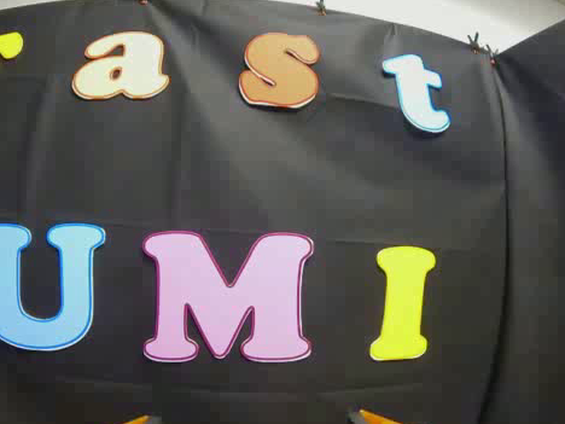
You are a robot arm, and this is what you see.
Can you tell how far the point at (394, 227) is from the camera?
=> Looks like 85.8 centimetres.
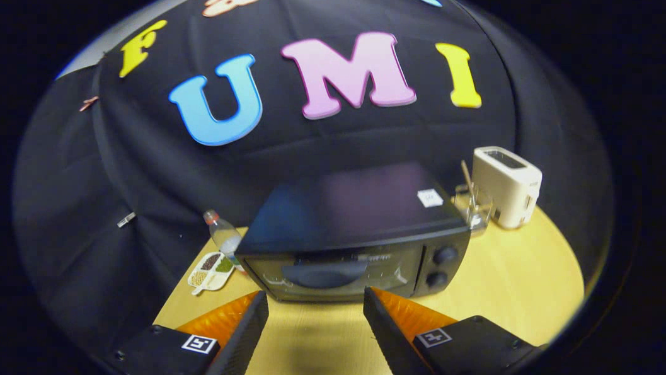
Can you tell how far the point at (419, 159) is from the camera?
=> Looks like 71.6 centimetres.
